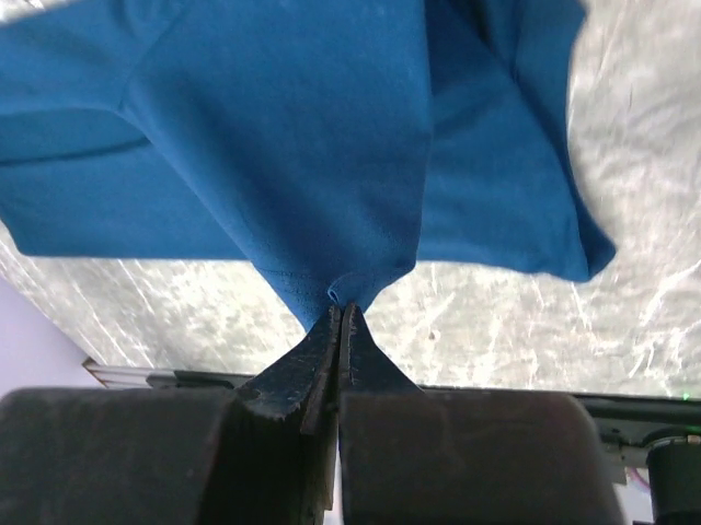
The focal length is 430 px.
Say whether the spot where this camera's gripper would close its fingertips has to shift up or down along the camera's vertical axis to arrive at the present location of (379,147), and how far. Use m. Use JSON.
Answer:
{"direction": "up", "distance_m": 0.067}

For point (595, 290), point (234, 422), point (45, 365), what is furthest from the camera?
point (45, 365)

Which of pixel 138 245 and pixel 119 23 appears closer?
pixel 119 23

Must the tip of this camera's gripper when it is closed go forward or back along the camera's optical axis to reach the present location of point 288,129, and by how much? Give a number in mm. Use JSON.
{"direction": "forward", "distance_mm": 41}

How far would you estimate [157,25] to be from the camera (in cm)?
25.3

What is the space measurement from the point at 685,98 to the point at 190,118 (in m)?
0.227

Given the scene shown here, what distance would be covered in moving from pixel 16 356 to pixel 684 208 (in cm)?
91.2

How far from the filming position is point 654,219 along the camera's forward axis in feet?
0.768

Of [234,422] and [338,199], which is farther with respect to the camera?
[338,199]

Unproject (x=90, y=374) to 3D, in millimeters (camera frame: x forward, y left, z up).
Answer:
(809, 511, -217)

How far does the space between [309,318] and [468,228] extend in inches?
5.82

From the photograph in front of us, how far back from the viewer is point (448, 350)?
37.3cm

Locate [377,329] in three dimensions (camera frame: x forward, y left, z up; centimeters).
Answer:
(39.1, -1.6, -6.3)

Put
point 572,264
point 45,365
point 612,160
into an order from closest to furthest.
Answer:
point 612,160 → point 572,264 → point 45,365

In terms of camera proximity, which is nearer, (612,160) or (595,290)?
(612,160)

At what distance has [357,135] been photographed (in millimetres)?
184

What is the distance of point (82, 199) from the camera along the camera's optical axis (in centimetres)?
43.1

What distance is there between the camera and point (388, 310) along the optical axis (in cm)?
36.7

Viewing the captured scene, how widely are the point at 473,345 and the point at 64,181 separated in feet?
1.382

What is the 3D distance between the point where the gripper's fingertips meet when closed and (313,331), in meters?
0.035

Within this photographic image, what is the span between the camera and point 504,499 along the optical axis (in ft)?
0.095

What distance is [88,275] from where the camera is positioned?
54.4cm

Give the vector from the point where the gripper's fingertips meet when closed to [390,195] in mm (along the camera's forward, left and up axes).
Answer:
(32, -18, 46)

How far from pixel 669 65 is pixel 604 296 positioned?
145 mm

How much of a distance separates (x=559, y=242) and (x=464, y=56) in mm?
118

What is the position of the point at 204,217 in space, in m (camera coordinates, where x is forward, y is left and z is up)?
(0.372, 0.134, 0.037)

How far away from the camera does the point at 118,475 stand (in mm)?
30
